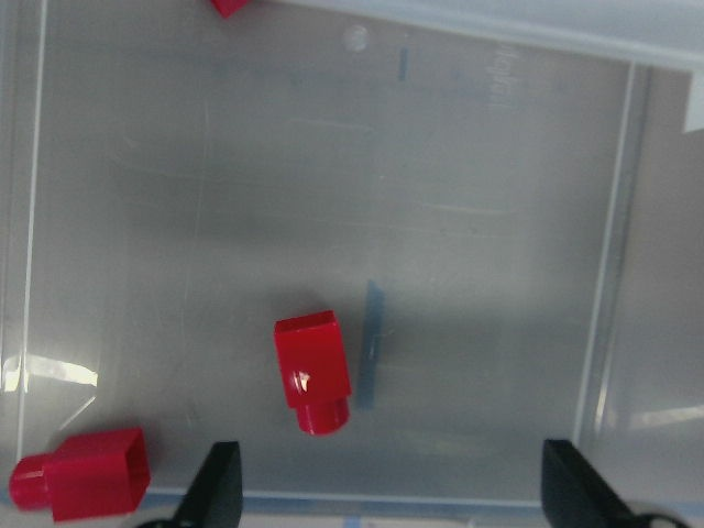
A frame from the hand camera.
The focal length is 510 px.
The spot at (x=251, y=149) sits 25.9 centimetres from the camera.
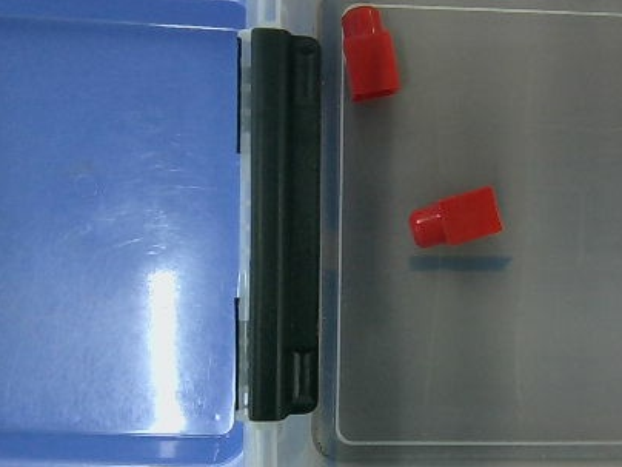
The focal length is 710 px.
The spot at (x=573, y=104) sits 48.8 centimetres from the camera.
